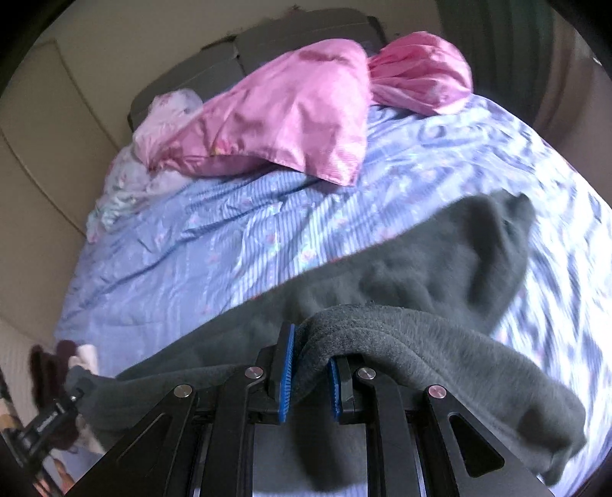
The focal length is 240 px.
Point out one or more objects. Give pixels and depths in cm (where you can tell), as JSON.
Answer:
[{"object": "pants", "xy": [383, 337]}, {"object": "cloth", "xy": [440, 260], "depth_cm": 23.5}]

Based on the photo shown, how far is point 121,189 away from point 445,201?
0.95 meters

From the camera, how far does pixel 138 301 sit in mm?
352

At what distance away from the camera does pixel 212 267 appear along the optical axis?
331 mm

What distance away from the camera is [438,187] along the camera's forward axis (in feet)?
0.98

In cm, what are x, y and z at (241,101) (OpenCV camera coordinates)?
(-13.1, -31.4, 36.7)

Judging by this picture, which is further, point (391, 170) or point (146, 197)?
point (146, 197)

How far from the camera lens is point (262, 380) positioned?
2.87 inches

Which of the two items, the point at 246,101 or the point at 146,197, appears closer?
the point at 246,101

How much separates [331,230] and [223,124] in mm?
310

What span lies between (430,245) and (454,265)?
0.128 ft

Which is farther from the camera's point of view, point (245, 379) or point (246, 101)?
point (246, 101)

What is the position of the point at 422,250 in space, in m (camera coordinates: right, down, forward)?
(0.131, -0.015, 0.251)

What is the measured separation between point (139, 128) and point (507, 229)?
3.629ft

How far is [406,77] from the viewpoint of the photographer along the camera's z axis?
38.0cm

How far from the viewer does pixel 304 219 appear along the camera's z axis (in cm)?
33.0

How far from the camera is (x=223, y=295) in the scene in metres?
0.30

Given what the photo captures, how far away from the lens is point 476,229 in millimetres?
227
